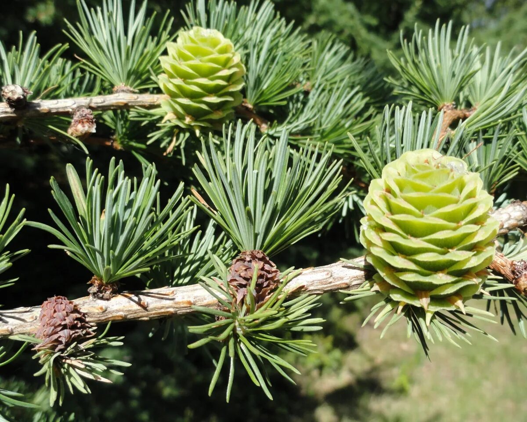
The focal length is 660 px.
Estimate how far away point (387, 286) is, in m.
0.129
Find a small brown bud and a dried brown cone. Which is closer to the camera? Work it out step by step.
Small brown bud: at (81, 123), depth ≈ 15.7 cm
Dried brown cone: at (61, 324), depth ≈ 12.6 cm
Depths: 12.6 < 15.7
Closer: dried brown cone
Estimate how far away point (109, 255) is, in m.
0.131
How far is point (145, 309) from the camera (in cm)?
13.1
